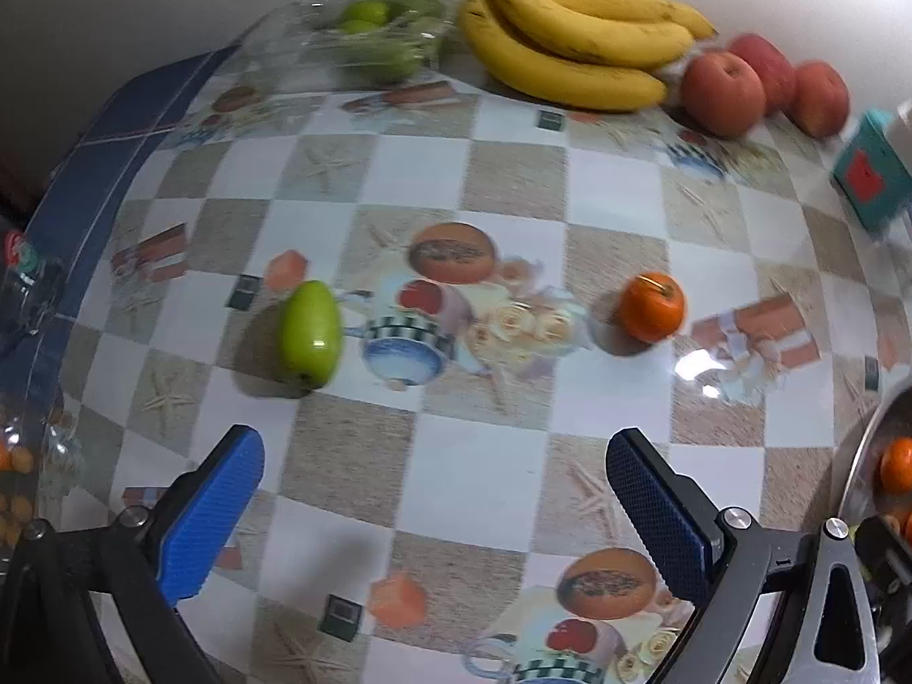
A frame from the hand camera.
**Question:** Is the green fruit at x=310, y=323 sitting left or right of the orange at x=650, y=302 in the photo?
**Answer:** left

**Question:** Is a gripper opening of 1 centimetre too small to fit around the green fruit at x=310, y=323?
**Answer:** yes

